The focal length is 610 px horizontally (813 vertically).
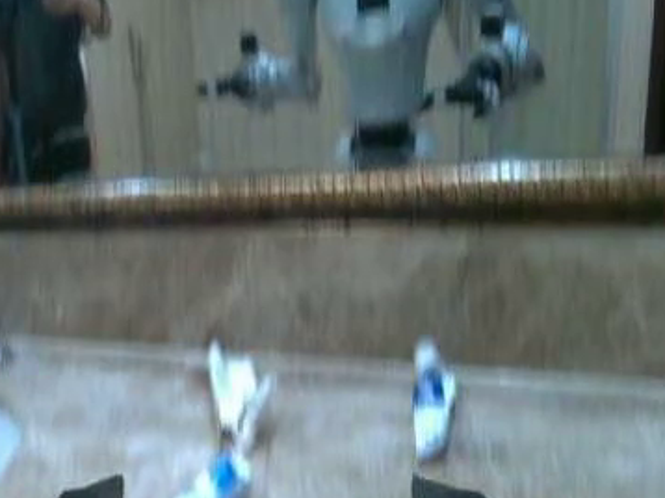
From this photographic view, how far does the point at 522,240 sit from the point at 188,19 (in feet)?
9.81

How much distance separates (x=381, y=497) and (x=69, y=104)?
1.72m

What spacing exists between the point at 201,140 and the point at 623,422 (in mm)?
3015

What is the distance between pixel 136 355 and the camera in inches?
31.60

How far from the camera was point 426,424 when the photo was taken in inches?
24.33

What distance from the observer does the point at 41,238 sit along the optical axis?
0.82m

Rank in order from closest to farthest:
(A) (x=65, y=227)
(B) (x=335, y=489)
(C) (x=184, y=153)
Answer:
(B) (x=335, y=489) → (A) (x=65, y=227) → (C) (x=184, y=153)

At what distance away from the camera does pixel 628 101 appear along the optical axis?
88.92 inches

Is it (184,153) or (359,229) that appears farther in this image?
(184,153)

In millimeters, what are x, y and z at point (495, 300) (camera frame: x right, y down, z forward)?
(175, 44, 701)

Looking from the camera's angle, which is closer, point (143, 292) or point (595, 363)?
point (595, 363)

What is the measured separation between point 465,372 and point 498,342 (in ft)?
0.15

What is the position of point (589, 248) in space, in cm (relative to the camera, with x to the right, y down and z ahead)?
(26.0, 0.1, 67.1)

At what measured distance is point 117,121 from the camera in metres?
2.66

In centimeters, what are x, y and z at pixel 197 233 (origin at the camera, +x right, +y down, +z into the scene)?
(-17.4, -1.5, 76.4)

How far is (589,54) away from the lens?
2.80m

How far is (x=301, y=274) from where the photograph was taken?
2.441ft

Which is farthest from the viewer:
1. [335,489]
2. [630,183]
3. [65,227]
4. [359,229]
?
[65,227]

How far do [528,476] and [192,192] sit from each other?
435 mm

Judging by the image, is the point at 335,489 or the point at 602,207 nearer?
the point at 335,489

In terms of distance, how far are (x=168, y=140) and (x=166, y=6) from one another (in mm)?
511

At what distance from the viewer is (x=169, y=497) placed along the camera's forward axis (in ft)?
1.78

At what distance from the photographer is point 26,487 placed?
1.828 ft
